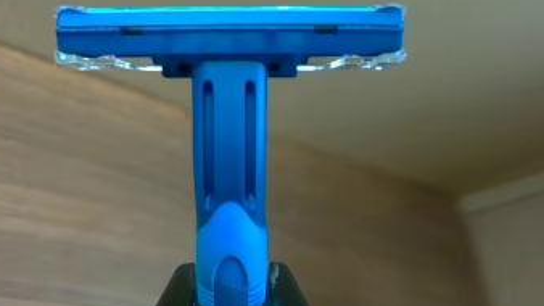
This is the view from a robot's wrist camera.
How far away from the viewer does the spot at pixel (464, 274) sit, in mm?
About 805 mm
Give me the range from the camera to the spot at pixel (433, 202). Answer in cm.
About 83.9 cm
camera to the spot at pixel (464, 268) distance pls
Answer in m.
About 0.812 m
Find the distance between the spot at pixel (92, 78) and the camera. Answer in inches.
About 21.0 in
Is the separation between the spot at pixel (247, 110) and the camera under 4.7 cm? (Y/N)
N
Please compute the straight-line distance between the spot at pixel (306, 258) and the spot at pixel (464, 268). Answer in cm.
About 31.8 cm
